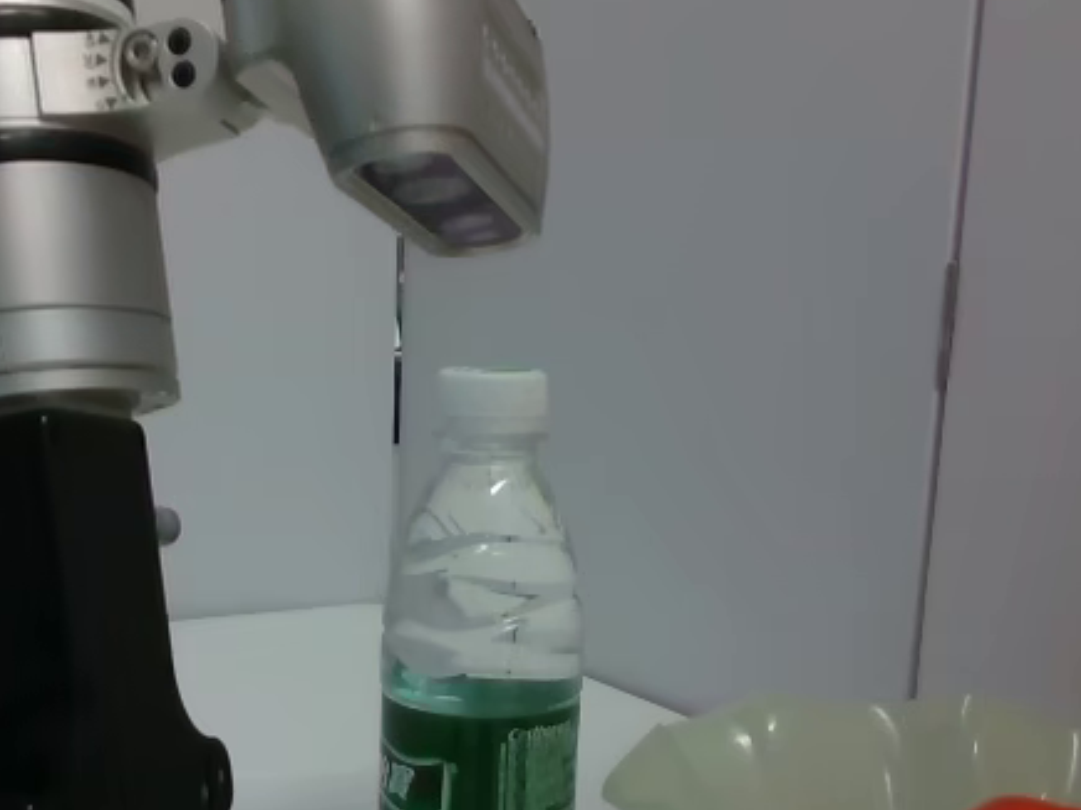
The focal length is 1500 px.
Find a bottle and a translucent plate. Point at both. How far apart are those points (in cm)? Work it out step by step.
Bottle: at (479, 613), depth ~ 41.8 cm
Translucent plate: at (784, 803), depth ~ 51.2 cm
Difference across the image ~ 13.1 cm
Depth difference = 51.2 - 41.8 = 9.4 cm
Total distance = sqrt(difference across the image**2 + depth difference**2) = sqrt(13.1**2 + 9.4**2) = 16.1 cm
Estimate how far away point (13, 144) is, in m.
0.283
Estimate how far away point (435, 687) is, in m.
0.423
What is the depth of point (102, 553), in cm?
29.0
